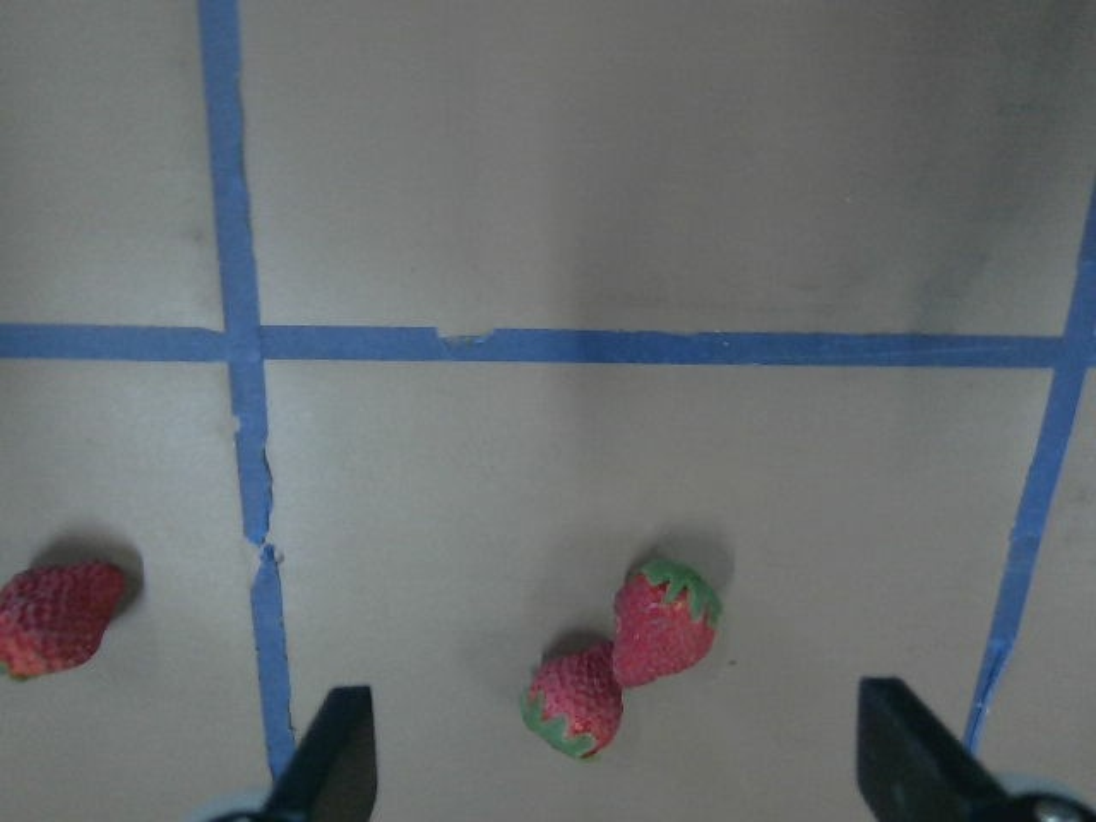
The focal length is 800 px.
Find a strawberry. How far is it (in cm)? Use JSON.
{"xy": [59, 607], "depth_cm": 22.3}
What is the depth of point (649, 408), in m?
0.235
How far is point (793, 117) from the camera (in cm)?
21.1
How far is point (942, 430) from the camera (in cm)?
24.2
